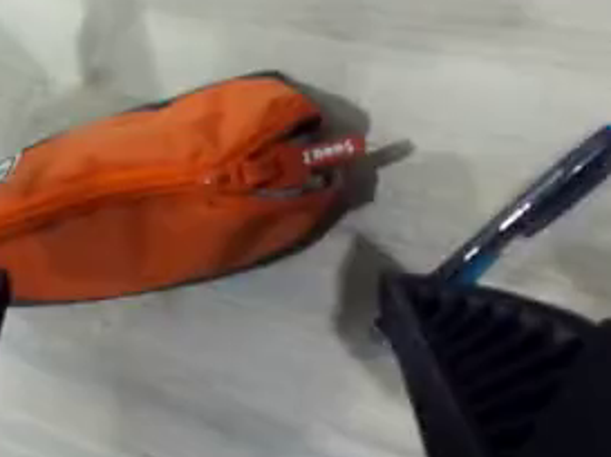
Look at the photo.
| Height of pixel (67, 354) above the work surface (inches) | 0.0 |
